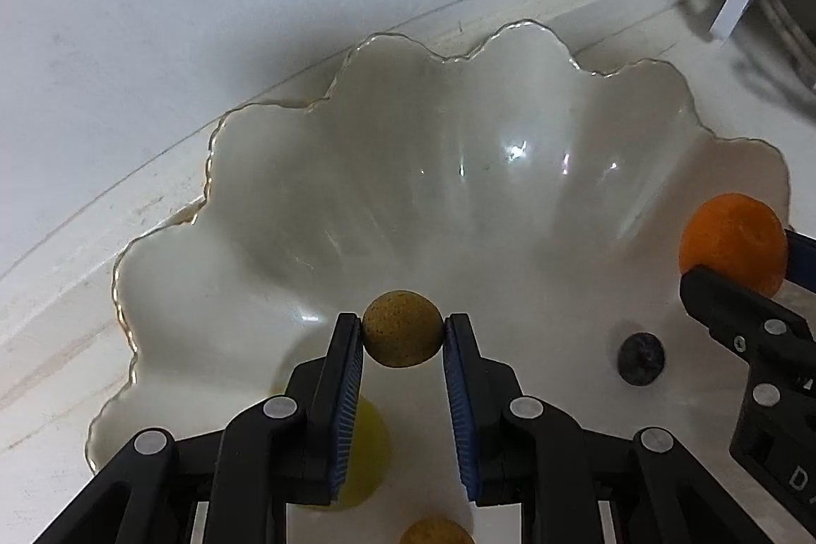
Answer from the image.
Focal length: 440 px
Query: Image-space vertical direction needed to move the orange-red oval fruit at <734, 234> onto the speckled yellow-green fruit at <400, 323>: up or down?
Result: Down.
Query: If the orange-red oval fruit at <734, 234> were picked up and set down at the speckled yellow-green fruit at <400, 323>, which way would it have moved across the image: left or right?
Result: Left.
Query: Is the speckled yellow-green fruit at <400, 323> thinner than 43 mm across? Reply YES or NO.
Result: YES.
